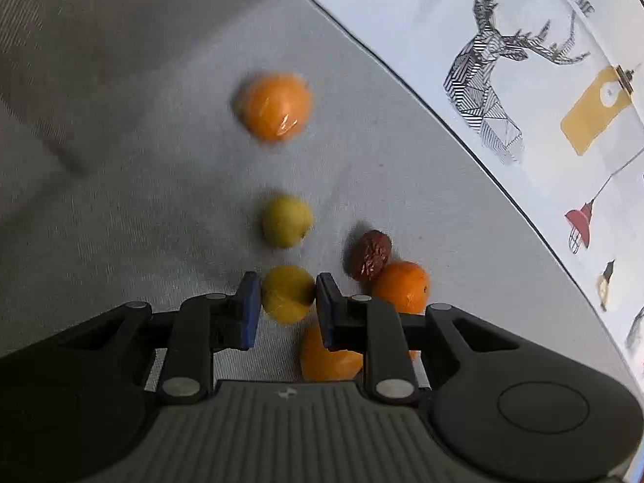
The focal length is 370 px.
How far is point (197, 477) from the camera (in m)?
0.04
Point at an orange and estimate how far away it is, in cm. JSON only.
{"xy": [275, 107], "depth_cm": 18.8}
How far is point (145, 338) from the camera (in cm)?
8.4
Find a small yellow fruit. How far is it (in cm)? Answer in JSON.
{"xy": [288, 286], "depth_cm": 15.0}
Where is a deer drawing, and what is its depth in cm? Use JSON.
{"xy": [468, 83], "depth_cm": 30.5}
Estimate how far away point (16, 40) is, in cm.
6.5
